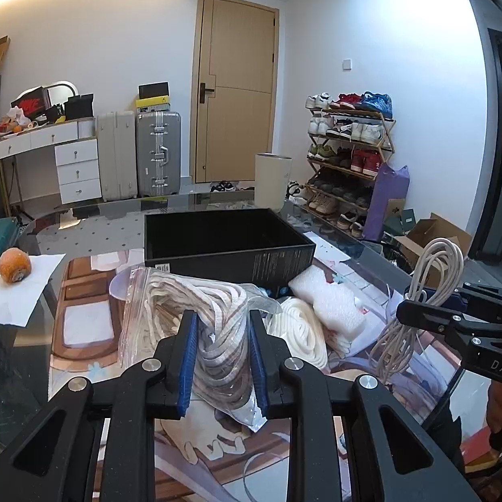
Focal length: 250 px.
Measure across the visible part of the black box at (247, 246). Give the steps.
Real size: about 20.3 cm
Opposite edges: (144, 226), (312, 259)
Size in pixels = sqrt((312 - 144)^2 + (259 - 226)^2) = 171 px
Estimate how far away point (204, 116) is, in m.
2.185
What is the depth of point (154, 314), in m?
0.148
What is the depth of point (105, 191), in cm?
177.7
